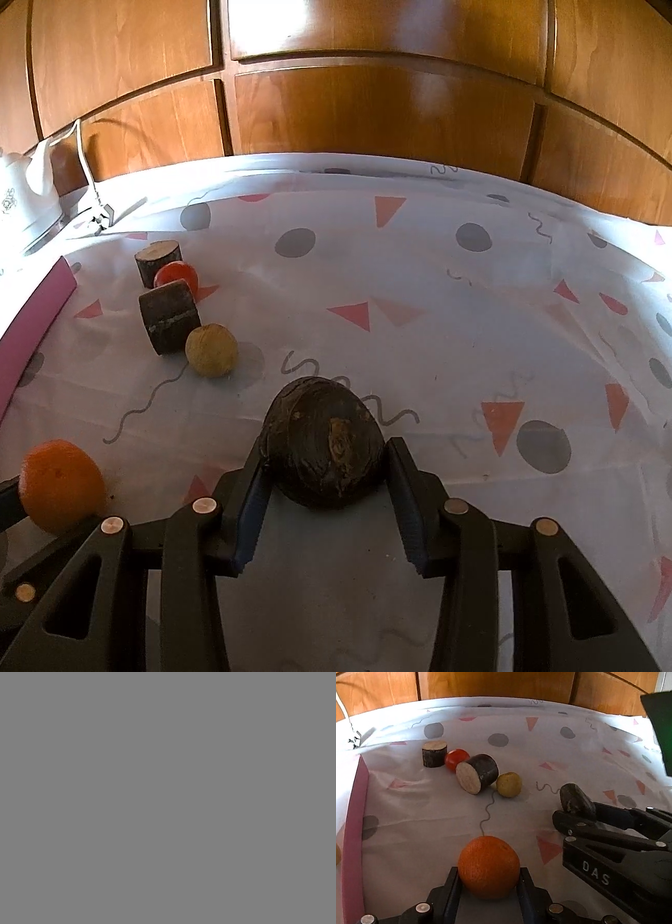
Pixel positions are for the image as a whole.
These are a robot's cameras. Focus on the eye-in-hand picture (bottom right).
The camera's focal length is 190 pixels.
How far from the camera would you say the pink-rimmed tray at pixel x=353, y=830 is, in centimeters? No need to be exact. 12 centimeters
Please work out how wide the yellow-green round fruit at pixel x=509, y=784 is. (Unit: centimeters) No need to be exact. 3 centimeters
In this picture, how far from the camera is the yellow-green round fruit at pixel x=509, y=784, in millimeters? 176 millimeters
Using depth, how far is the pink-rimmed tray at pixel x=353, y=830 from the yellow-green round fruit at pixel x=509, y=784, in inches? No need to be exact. 6 inches
